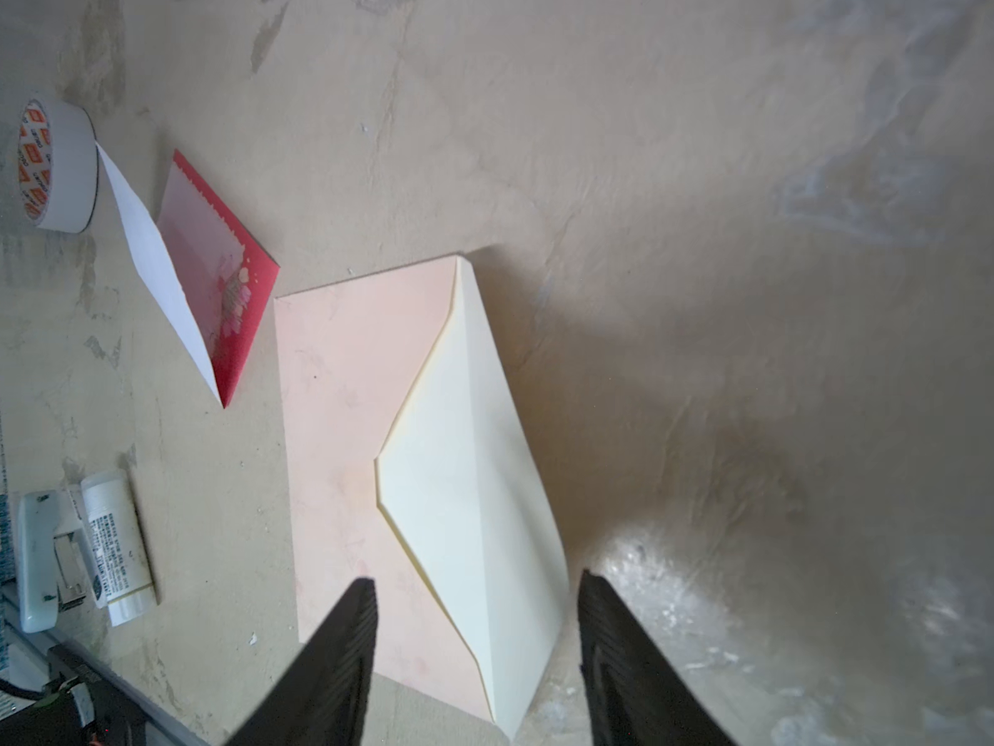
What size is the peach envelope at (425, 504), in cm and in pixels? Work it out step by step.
Real size ≈ 16.2 cm
Endpoints: (408, 266), (440, 700)
Size in pixels = sqrt((440 - 408)^2 + (700 - 266)^2) = 435 px
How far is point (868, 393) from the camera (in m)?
0.097
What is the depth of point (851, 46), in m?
0.095
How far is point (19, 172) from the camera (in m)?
0.336
